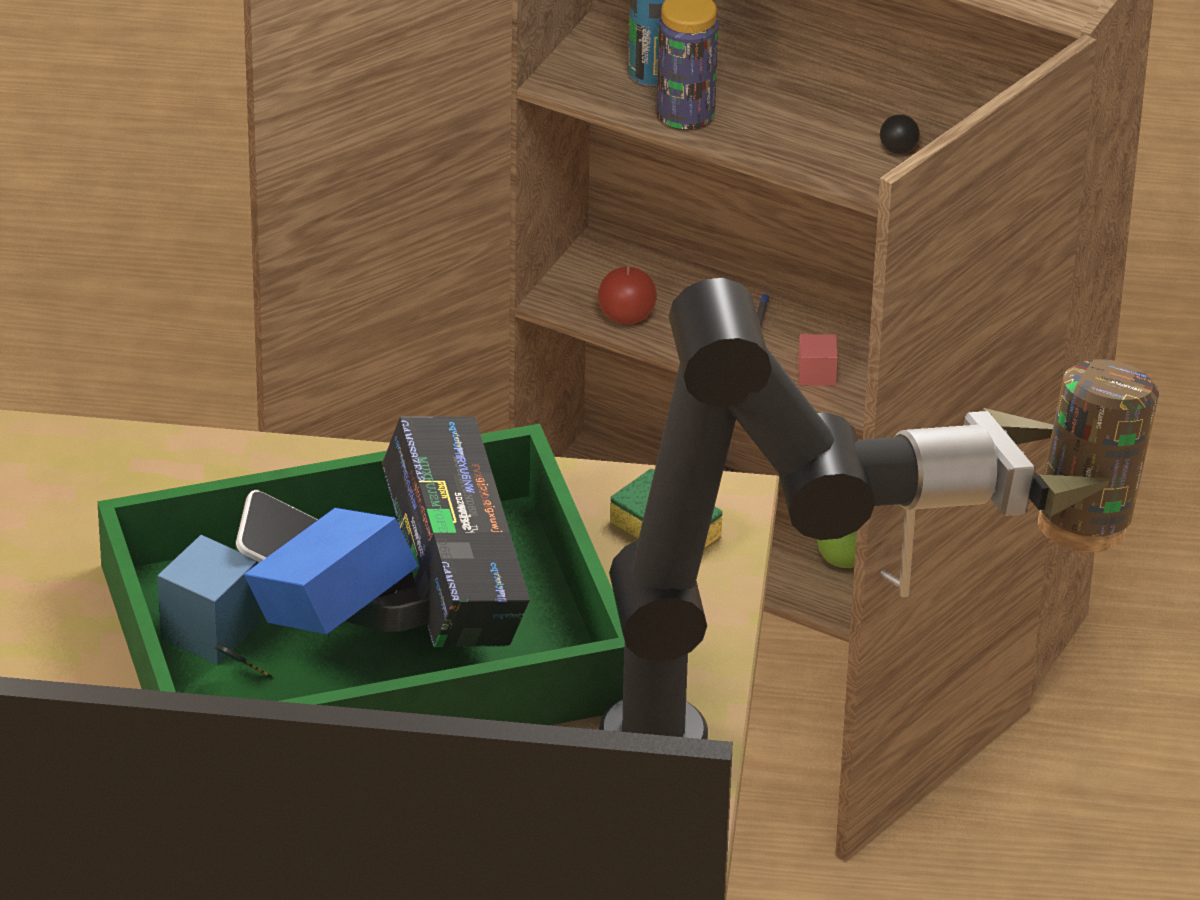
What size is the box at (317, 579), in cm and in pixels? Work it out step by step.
Physical size ≈ 14.4 cm
Endpoints: (265, 618), (397, 522)
Size in pixels = √((397 − 265)² + (618 − 522)²) = 163 px
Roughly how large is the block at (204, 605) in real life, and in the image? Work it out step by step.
Physical size ≈ 9.5 cm
Endpoints: (185, 649), (231, 549)
Size in pixels = √((231 − 185)² + (649 − 549)²) = 110 px
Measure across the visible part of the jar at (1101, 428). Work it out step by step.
Physical size ≈ 15.7 cm
Endpoints: (1075, 549), (1116, 361)
Size in pixels = √((1116 − 1075)² + (549 − 361)²) = 192 px
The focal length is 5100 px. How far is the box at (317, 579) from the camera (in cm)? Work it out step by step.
Depth = focal length × physical size / size in pixels = 5100 × 14.4 / 163 = 450.6 cm
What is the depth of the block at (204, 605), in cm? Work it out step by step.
Depth = focal length × physical size / size in pixels = 5100 × 9.5 / 110 = 440.5 cm
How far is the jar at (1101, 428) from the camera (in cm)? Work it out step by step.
Depth = focal length × physical size / size in pixels = 5100 × 15.7 / 192 = 417.0 cm
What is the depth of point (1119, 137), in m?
5.312
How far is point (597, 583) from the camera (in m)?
4.364
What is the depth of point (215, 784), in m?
3.909
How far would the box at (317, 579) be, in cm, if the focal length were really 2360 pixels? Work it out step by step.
Depth = focal length × physical size / size in pixels = 2360 × 14.4 / 163 = 208.5 cm
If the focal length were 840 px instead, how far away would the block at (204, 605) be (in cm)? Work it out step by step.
Depth = focal length × physical size / size in pixels = 840 × 9.5 / 110 = 72.5 cm
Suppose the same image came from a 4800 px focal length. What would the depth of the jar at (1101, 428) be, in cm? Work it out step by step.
Depth = focal length × physical size / size in pixels = 4800 × 15.7 / 192 = 392.5 cm
